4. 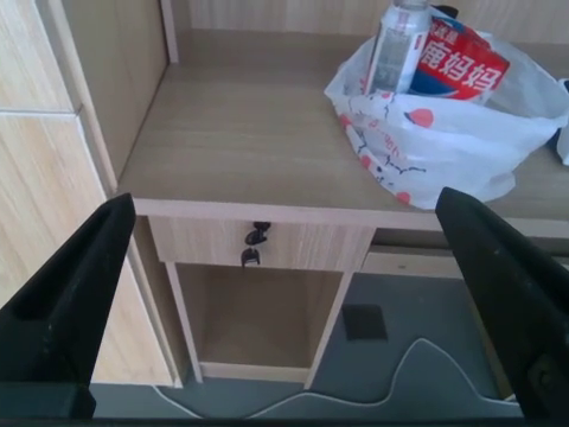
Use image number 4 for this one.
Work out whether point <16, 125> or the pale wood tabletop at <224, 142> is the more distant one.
pale wood tabletop at <224, 142>
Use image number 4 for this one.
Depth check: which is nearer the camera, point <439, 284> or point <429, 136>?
point <429, 136>
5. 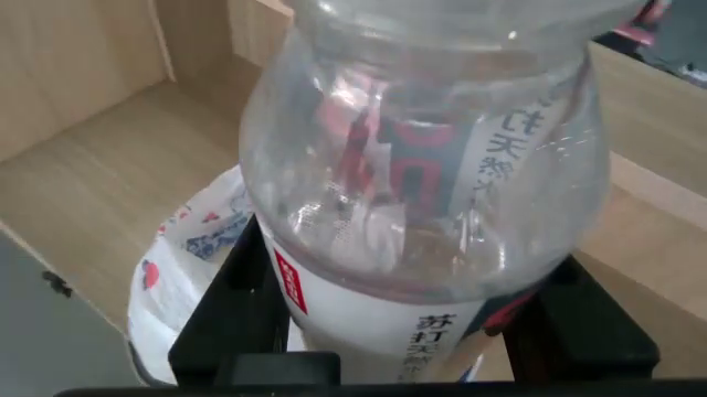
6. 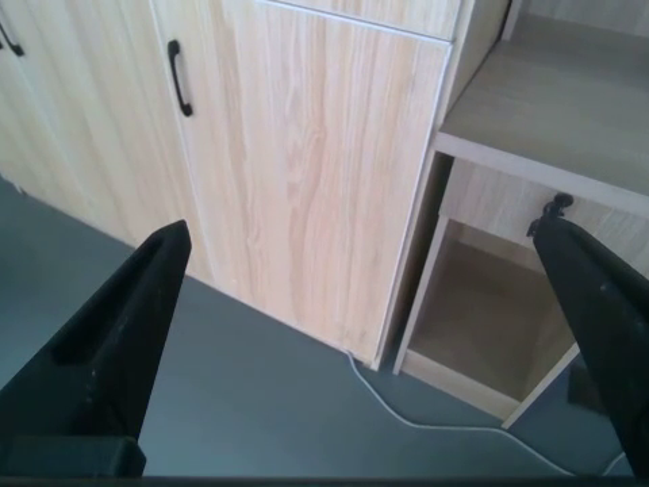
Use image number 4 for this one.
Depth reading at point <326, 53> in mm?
715
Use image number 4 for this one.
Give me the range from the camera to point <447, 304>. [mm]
1202
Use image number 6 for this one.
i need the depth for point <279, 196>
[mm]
818
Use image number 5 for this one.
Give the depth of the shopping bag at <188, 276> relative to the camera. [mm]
358
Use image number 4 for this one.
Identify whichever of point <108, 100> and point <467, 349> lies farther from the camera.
point <467, 349>
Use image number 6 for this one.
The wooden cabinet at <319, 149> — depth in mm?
696
